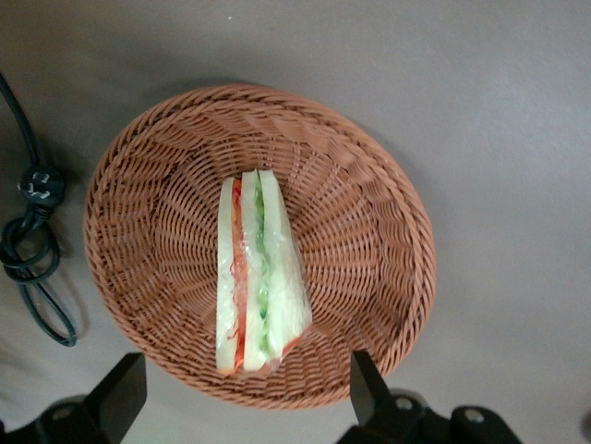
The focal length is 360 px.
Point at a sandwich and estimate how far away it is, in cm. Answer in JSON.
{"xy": [255, 274], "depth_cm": 25.2}
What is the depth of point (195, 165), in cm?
31.2
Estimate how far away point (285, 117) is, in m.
0.25
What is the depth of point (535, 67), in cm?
25.2
